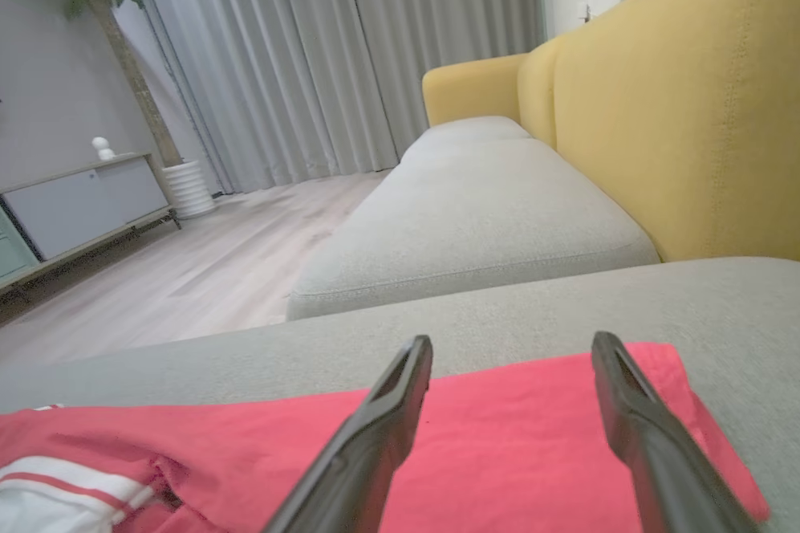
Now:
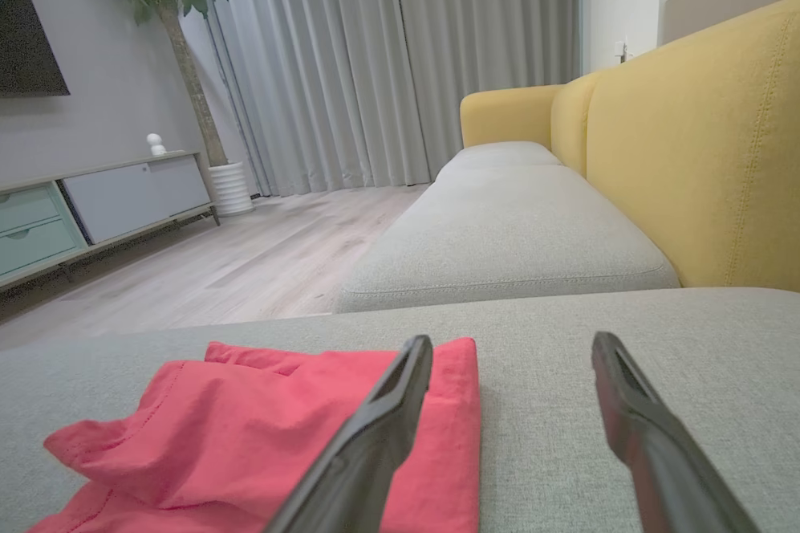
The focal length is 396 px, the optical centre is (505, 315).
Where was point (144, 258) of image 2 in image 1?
[103, 270]
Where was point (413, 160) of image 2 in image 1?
[379, 144]
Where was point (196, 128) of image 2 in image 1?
[145, 127]
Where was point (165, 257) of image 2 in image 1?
[125, 267]
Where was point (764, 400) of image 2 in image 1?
[760, 397]
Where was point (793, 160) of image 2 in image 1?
[774, 113]
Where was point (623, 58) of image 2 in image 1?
[587, 19]
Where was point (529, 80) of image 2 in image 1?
[493, 51]
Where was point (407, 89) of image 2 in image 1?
[365, 69]
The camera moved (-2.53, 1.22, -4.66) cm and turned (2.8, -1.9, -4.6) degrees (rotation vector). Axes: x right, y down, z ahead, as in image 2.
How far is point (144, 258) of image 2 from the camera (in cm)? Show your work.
In image 1: (103, 270)
Lens distortion: too large to triangulate
Depth by eye ≈ 208.7 cm
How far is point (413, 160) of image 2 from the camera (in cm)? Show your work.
In image 1: (379, 144)
Lens distortion: small
With the camera's turn undone = (379, 144) rotated by (-2.8, 1.9, 4.6) degrees = (409, 159)
Disparity in x = 409 - 413 = -4 px, too small to triangulate
Depth by eye ≈ 344.2 cm
